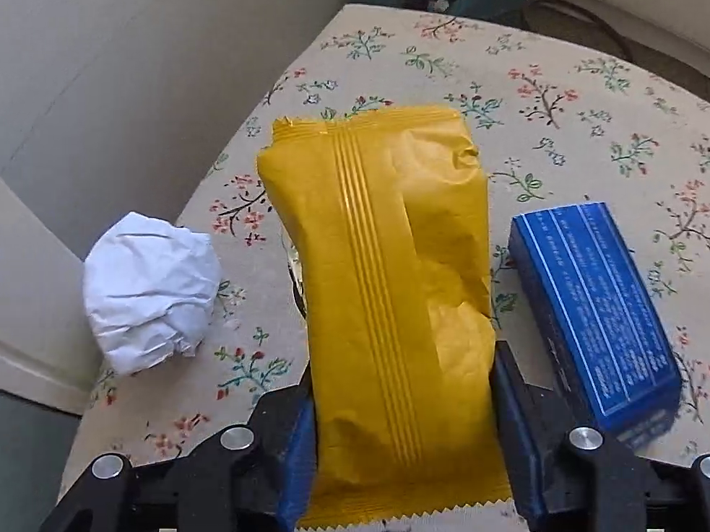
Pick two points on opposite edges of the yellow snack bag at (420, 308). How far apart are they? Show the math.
True size ~ 4.6 cm
Endpoints: (306, 322), (488, 300)
Size in pixels = sqrt((488 - 306)**2 + (322 - 300)**2) = 183 px
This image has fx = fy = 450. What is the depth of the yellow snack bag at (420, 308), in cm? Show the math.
Depth = focal length * true size / size in pixels = 450 * 4.6 / 183 = 11.3 cm
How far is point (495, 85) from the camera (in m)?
0.306
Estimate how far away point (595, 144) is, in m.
0.288
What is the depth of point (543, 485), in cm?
6.8
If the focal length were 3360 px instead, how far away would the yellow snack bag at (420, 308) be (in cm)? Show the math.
Depth = focal length * true size / size in pixels = 3360 * 4.6 / 183 = 84.5 cm
